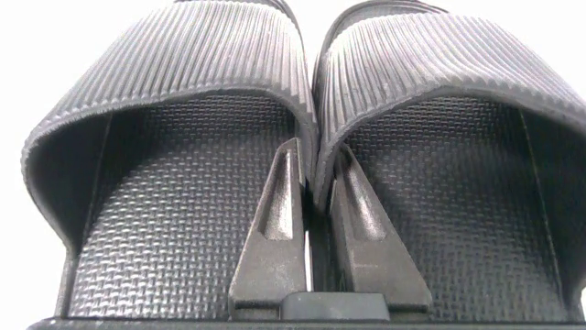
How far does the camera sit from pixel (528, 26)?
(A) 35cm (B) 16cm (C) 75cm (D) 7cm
A
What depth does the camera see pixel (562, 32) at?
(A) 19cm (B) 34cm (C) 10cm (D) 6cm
B
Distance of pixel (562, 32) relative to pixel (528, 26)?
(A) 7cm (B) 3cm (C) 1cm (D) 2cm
B
